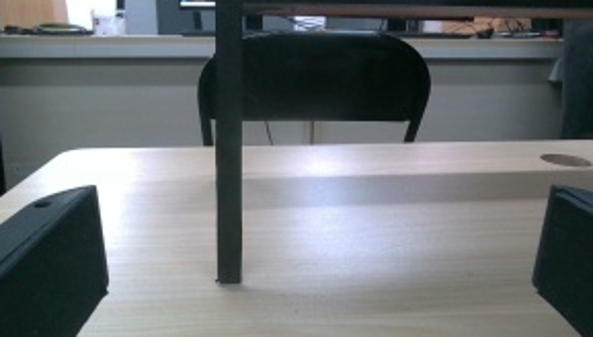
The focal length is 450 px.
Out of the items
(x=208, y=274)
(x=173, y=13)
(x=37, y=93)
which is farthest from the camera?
(x=173, y=13)

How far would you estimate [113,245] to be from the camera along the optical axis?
0.29m

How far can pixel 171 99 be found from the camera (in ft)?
4.88

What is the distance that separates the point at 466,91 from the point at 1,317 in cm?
170.1

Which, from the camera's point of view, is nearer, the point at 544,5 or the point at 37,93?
the point at 544,5

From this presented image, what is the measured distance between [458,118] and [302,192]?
4.520 feet

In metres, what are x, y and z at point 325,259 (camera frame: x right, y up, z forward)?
(0.018, -0.057, 0.281)

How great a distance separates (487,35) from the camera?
168.5cm

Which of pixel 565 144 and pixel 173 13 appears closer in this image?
pixel 565 144

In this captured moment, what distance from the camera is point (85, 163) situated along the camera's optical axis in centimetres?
47.8

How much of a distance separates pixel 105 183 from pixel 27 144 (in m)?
1.23

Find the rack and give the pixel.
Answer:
(230, 130)

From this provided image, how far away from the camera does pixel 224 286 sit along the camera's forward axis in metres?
0.25

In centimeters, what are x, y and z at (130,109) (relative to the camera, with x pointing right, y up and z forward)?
(-55.4, 19.5, 146.2)

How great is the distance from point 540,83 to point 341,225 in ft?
5.21

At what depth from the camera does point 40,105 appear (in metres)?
1.39

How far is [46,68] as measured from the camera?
1.36m

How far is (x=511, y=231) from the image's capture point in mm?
329
